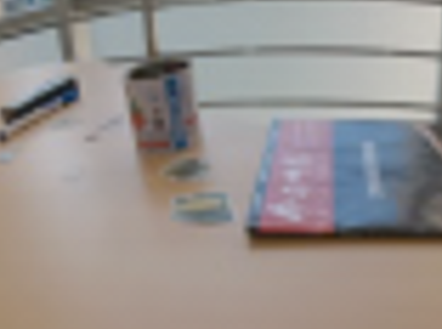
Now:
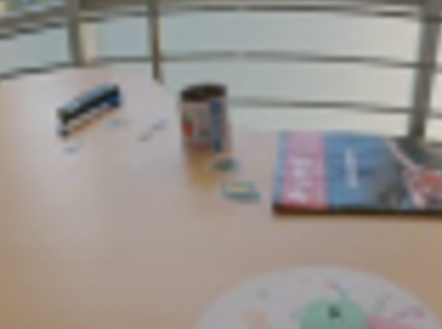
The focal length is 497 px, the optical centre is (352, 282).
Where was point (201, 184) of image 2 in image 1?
[155, 197]
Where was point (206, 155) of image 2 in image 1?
[164, 156]
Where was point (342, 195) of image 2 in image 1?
[358, 209]
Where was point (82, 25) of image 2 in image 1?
[72, 25]
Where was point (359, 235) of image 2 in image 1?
[387, 275]
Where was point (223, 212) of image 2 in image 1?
[174, 241]
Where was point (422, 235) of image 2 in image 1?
out of view
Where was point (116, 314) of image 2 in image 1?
out of view
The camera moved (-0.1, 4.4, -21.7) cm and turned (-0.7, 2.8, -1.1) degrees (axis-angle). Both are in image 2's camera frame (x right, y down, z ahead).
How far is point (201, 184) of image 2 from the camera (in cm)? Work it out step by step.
In image 1: (155, 197)
Lens distortion: too large to triangulate
Estimated depth ~ 62.0 cm
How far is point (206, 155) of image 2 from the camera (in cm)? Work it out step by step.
In image 1: (164, 156)
Lens distortion: too large to triangulate
Estimated depth ~ 67.5 cm
